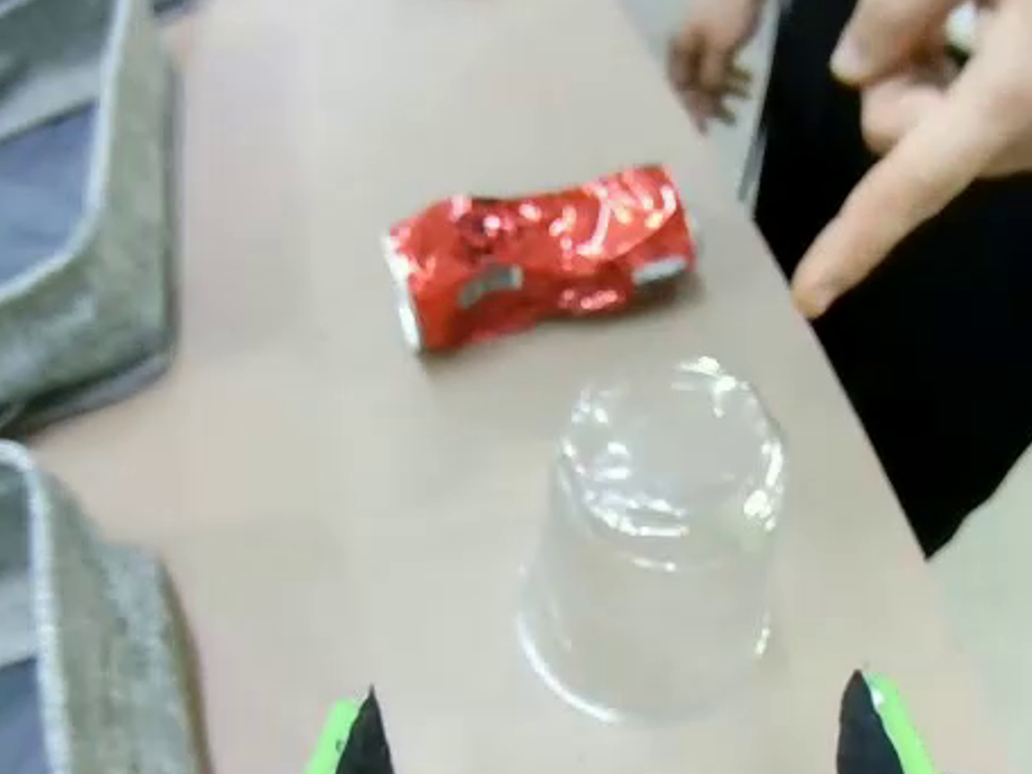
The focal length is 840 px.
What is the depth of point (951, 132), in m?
0.194
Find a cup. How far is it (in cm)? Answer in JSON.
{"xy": [656, 536], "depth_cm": 18.6}
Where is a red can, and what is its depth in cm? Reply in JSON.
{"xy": [538, 257], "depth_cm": 31.9}
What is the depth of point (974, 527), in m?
1.299
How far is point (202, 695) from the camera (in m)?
0.273
